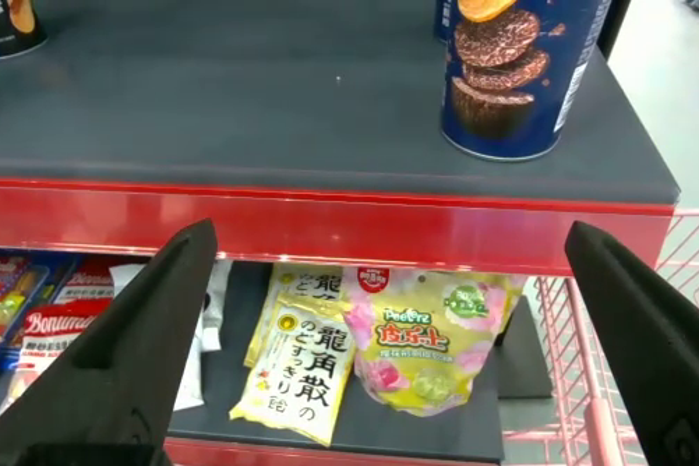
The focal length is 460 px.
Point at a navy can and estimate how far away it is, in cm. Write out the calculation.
Pixel: (518, 53)
Opposite edges: (446, 71), (580, 82)
Size in pixels = √((580 − 446)² + (82 − 71)²) = 134 px
True size ≈ 6.2 cm
Depth = focal length × true size ÷ size in pixels = 460 × 6.2 ÷ 134 = 21.3 cm
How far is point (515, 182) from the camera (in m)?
0.226
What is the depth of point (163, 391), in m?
0.095
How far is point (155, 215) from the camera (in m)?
0.241
